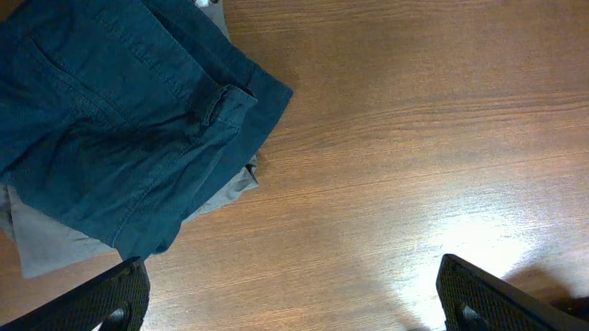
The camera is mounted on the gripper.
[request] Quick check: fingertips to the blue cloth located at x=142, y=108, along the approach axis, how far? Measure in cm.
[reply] 22.6
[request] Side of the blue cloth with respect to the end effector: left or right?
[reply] left
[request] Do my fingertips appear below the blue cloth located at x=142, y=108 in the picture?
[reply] yes
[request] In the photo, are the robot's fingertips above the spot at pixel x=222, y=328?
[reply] yes
